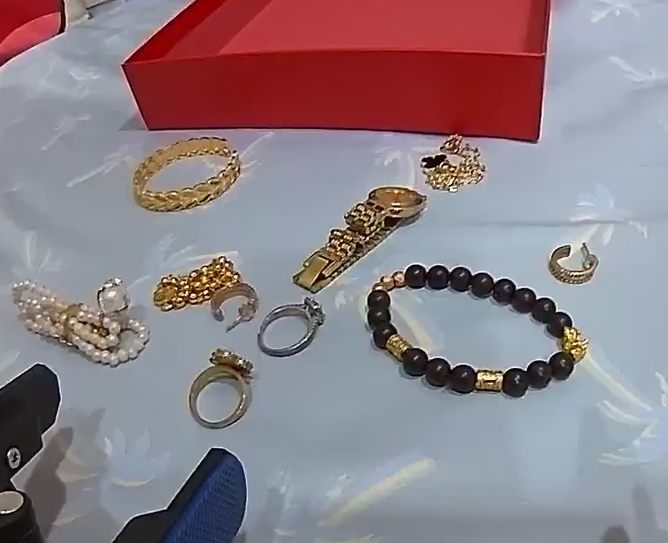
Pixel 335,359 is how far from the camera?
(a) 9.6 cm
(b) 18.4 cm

b

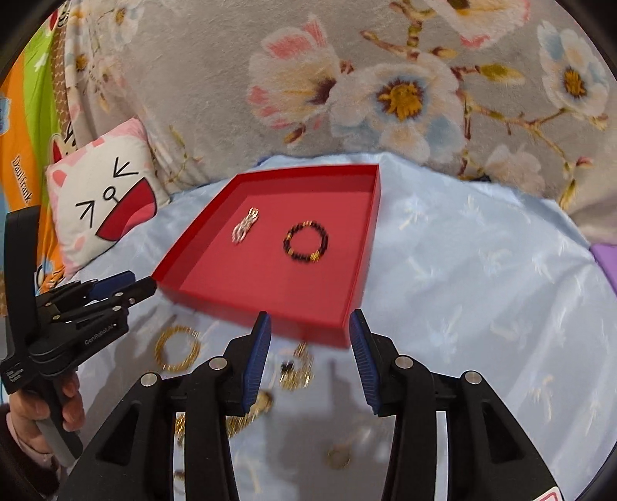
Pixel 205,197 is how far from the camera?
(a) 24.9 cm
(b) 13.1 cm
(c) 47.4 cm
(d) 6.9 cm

c

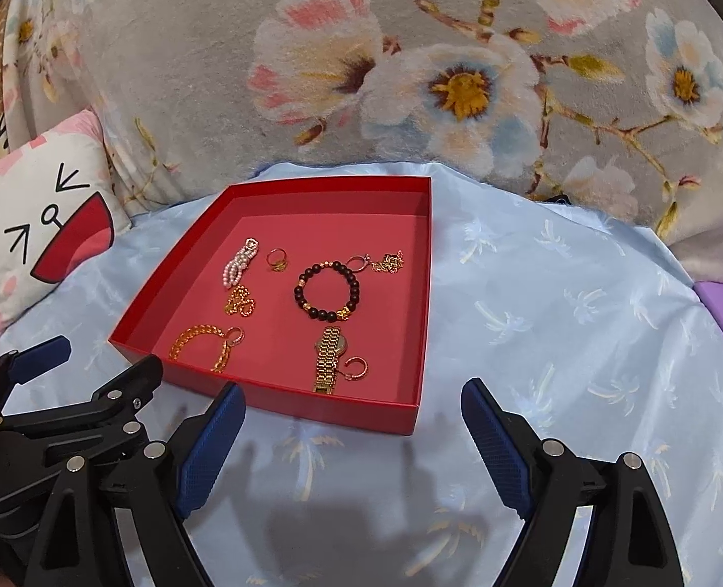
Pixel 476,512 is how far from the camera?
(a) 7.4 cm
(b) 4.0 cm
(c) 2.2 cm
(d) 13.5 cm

d

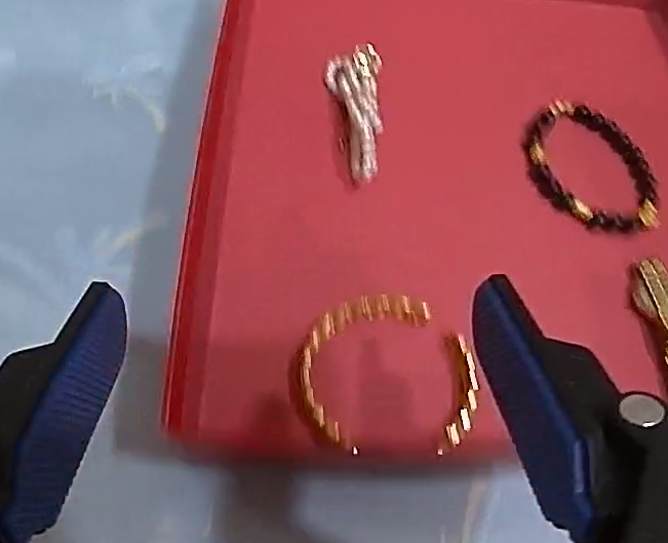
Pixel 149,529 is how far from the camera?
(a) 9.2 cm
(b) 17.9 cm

b

